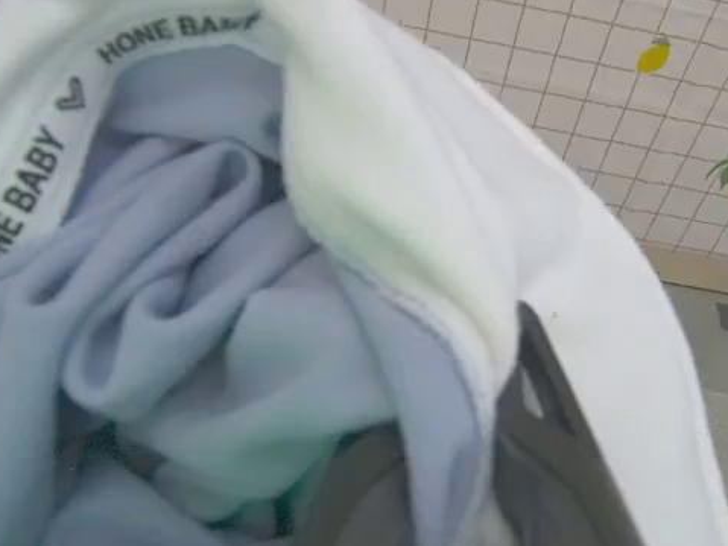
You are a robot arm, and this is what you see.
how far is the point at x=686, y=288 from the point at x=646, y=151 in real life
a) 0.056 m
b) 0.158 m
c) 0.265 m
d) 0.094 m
c
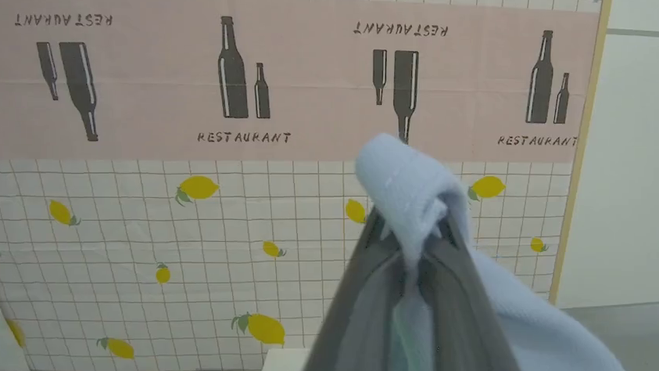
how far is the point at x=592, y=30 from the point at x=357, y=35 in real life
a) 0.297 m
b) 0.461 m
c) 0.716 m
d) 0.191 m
b
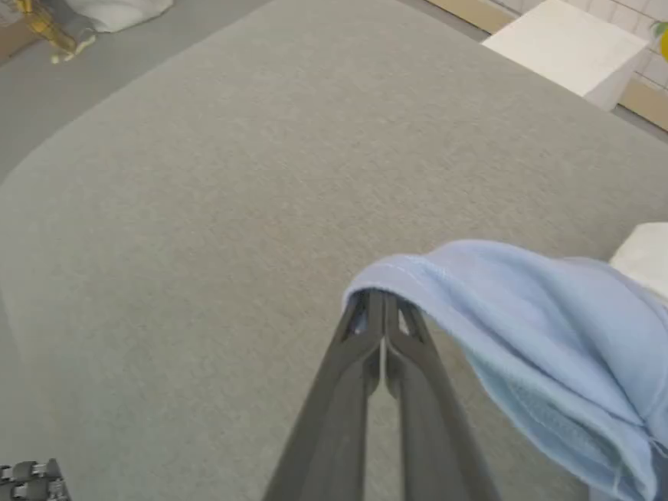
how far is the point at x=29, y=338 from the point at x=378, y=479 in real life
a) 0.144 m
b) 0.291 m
b
